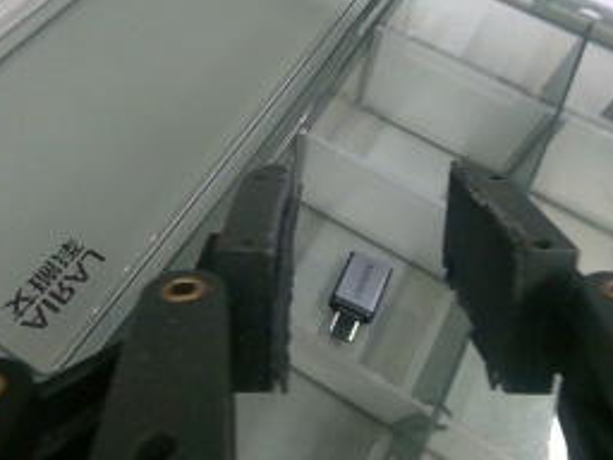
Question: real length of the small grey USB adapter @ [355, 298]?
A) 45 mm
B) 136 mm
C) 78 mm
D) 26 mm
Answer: D) 26 mm

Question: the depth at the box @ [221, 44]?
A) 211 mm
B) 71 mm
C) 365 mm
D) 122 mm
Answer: A) 211 mm

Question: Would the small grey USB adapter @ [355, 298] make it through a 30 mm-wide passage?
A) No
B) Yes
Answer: B) Yes

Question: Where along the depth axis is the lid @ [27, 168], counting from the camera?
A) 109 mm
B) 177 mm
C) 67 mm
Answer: B) 177 mm

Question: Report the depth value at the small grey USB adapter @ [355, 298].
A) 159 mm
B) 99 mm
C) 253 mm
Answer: A) 159 mm

